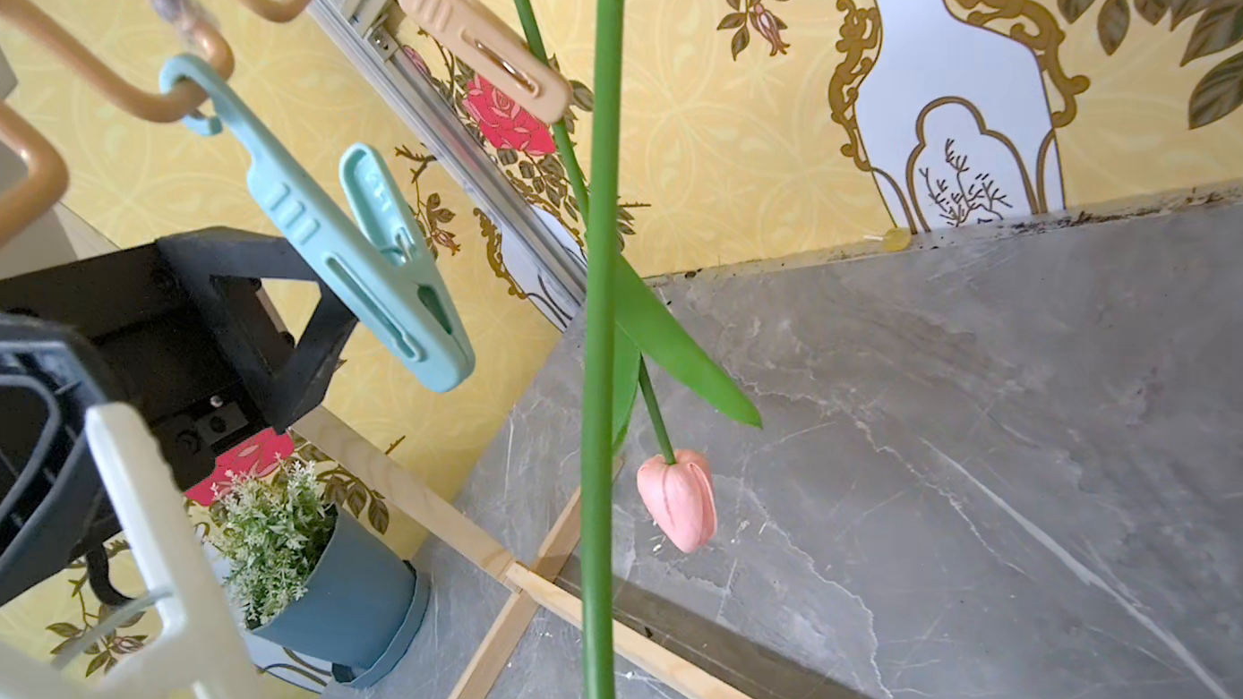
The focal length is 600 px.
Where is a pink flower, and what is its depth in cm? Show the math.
Pixel: (510, 127)
Edge pixels: (467, 96), (545, 154)
Size in the image = √((545 − 467)² + (154 − 96)²) = 97 px
Physical size ≈ 11.1 cm
Depth = focal length × physical size ÷ size in the image = 600 × 11.1 ÷ 97 = 68.7 cm
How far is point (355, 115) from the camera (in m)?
0.719
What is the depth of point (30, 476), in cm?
13.3
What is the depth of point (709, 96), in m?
0.528
